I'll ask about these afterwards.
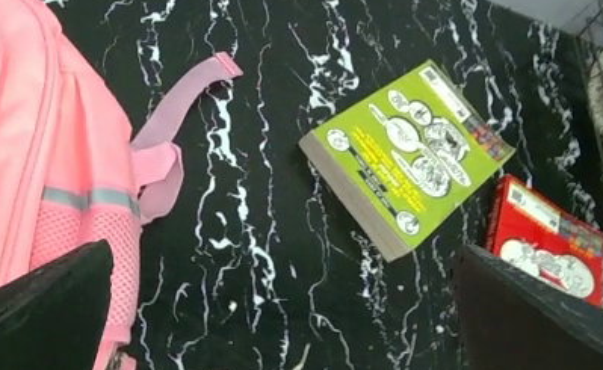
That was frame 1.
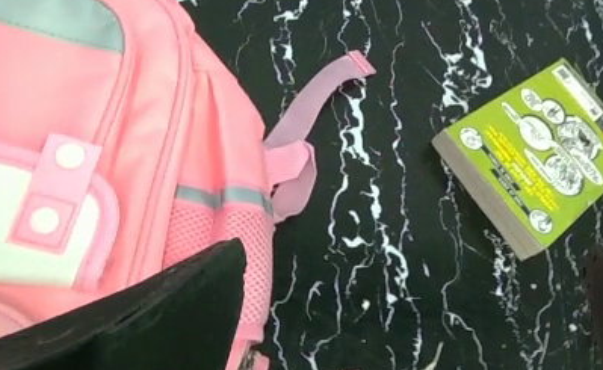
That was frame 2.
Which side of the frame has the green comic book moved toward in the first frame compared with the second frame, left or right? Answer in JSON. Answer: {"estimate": "left"}
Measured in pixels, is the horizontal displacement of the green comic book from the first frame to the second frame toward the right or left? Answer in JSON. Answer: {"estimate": "right"}
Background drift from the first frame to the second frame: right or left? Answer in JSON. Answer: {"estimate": "right"}
